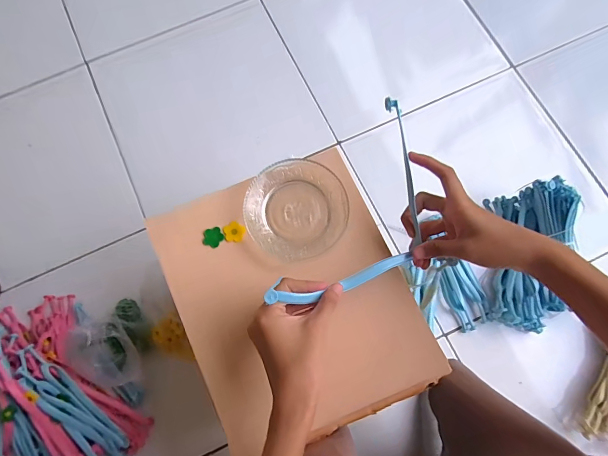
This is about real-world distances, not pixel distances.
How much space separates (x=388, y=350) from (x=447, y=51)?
0.725 metres

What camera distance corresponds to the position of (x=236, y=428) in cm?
36.1

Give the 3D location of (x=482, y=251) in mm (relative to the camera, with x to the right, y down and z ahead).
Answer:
(161, 21, 328)

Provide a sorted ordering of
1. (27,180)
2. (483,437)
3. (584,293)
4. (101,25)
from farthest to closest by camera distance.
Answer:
(101,25), (27,180), (483,437), (584,293)

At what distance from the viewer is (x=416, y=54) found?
0.871 meters

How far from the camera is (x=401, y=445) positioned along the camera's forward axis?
1.810ft

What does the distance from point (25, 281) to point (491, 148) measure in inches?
36.84

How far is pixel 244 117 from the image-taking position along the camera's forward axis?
753mm

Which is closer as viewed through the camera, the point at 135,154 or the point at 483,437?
the point at 483,437

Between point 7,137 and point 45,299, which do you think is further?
point 7,137

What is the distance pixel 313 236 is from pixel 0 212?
62.5cm

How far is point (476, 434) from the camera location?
35.5cm

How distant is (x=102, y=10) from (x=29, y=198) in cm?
51.2

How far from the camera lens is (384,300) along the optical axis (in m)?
0.399

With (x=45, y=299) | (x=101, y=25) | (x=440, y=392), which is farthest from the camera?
(x=101, y=25)

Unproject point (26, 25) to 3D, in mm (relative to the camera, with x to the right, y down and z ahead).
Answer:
(-1017, -740, 1303)

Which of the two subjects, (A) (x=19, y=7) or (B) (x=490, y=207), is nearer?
(B) (x=490, y=207)

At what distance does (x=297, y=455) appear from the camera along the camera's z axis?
0.270 meters

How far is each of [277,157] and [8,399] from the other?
0.574 metres

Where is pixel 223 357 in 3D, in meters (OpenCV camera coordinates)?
(-0.086, 0.139, 0.385)

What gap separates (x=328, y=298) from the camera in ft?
1.120

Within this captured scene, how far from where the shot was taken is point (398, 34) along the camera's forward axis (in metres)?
0.868

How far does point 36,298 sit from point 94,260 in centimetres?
11.7
